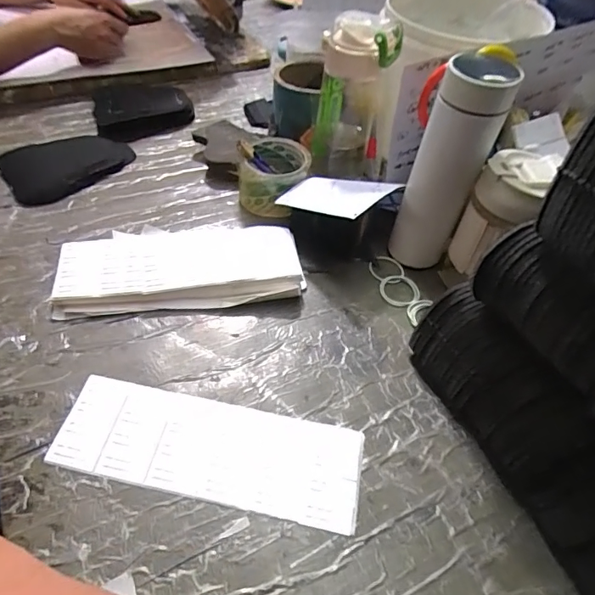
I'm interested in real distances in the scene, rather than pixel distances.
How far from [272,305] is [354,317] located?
89 millimetres

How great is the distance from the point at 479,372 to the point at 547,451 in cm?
7.3

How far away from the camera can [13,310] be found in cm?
46.9

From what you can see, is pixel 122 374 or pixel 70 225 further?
pixel 70 225

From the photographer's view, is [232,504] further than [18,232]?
No

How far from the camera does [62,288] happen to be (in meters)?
0.473

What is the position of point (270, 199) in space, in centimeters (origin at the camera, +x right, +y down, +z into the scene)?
(-3.5, -12.3, 58.9)

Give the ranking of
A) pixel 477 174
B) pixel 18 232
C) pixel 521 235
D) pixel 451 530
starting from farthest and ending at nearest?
1. pixel 18 232
2. pixel 477 174
3. pixel 451 530
4. pixel 521 235

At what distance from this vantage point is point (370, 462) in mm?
412

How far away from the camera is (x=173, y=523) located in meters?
0.364

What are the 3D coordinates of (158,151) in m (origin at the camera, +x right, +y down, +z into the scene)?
(-0.208, -0.218, 0.685)

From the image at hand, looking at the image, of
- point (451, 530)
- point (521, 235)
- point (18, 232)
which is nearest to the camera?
point (521, 235)

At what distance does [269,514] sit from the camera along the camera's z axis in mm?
376

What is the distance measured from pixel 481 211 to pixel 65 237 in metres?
0.463

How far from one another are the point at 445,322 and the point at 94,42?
0.690 m

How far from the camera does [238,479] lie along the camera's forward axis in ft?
1.280

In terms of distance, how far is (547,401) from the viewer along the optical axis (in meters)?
0.355

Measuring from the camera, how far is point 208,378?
44.7 centimetres

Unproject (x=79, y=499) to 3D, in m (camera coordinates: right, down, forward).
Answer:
(-0.169, 0.156, 0.366)

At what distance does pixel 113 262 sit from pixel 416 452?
1.170 ft

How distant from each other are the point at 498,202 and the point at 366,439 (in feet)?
0.824

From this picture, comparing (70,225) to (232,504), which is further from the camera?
(70,225)

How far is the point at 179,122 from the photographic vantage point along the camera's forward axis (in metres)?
0.721
